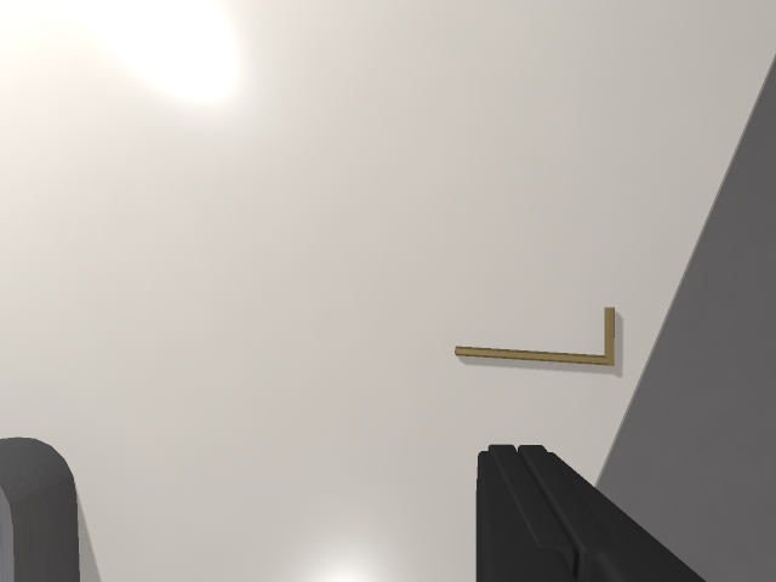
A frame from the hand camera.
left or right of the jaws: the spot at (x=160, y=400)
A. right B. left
B
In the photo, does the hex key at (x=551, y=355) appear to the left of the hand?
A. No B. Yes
A
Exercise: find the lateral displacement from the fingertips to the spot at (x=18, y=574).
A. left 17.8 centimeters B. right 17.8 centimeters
A
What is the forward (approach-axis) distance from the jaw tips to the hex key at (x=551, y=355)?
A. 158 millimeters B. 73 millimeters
B
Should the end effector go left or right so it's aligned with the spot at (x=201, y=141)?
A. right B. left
B
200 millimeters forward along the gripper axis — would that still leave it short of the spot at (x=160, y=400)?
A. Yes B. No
B
